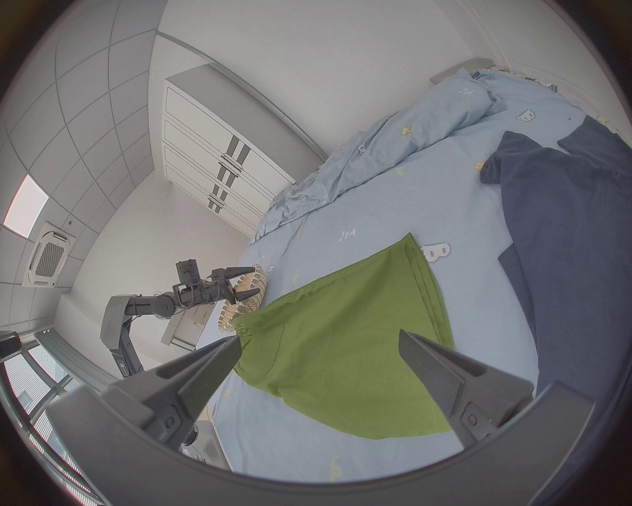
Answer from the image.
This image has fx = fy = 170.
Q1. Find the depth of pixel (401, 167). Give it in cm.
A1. Around 41.5 cm.

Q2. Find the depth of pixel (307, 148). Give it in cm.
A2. Around 153.0 cm.

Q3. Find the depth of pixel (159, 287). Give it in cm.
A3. Around 251.5 cm.

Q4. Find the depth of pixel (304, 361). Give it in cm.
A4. Around 25.1 cm.

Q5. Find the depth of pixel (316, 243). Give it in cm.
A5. Around 53.7 cm.

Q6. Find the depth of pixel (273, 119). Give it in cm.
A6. Around 131.5 cm.

